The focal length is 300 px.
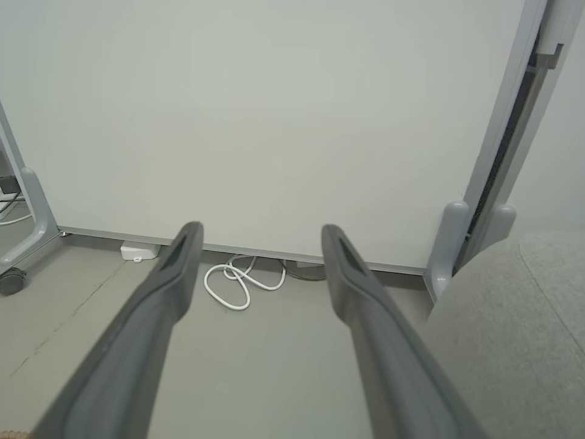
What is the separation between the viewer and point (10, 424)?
40.0cm

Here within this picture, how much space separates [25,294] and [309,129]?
0.737 meters

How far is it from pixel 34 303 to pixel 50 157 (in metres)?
0.335

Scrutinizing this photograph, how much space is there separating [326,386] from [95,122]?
2.200ft

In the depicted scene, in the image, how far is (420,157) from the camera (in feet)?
1.758

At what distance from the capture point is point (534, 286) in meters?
0.250

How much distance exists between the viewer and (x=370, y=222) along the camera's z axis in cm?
61.5

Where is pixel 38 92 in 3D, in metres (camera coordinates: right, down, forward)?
(-0.522, -0.262, 0.553)

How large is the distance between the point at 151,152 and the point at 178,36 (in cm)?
22.9

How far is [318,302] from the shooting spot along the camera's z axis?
667 mm

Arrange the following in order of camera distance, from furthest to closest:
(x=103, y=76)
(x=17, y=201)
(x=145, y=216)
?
(x=17, y=201) → (x=145, y=216) → (x=103, y=76)

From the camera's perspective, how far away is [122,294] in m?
0.646

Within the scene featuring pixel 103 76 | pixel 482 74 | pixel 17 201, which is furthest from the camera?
pixel 17 201

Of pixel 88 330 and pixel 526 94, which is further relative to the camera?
pixel 88 330

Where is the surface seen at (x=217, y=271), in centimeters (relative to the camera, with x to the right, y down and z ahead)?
(-18.9, 13.0, 73.3)

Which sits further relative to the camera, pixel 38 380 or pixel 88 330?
pixel 88 330

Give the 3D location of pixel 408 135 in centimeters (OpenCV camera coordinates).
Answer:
(19.4, -14.2, 52.0)

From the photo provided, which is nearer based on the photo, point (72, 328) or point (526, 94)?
point (526, 94)

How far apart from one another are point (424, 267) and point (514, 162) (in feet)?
0.843

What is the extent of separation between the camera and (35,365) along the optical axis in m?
0.486

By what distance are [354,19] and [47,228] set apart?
840 millimetres

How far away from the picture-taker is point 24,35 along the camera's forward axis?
0.497 m

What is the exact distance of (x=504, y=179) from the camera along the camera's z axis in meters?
0.540
